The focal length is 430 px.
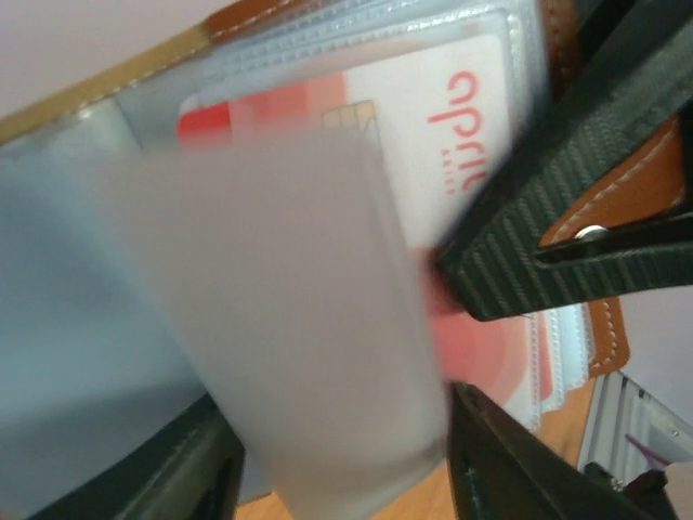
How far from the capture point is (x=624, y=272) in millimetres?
73

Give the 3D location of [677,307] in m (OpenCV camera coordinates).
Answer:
(0.478, 0.072, 0.600)

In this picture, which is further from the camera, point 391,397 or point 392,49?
point 391,397

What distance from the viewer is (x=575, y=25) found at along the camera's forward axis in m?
0.07

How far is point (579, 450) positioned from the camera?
1.800ft

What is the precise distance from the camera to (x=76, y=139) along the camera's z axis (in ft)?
0.21

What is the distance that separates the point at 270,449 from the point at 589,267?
69 mm

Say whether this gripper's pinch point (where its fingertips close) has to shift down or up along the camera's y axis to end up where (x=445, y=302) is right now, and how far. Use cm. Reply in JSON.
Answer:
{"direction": "up", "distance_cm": 2.5}

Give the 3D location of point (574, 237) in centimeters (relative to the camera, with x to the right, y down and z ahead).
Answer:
(4.3, -0.4, 7.9)

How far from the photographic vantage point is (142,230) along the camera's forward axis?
6.7 centimetres

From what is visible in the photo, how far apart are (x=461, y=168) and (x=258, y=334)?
1.78 inches

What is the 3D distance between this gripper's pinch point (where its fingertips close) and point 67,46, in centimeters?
53.8

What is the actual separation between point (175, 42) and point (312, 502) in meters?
0.09

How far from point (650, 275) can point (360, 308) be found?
51 mm

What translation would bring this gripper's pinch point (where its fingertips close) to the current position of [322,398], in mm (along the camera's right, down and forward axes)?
(-5, -7, -14)

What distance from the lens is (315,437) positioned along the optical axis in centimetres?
8.4

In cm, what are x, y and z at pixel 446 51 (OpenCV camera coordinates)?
(1.6, -3.1, 6.4)

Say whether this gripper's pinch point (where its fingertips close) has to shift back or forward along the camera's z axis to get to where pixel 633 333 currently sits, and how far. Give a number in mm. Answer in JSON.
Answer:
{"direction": "forward", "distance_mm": 555}

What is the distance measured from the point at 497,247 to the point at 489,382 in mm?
34

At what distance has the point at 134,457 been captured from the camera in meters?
0.06

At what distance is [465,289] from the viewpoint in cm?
7.4

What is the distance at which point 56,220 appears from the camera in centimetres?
7.1
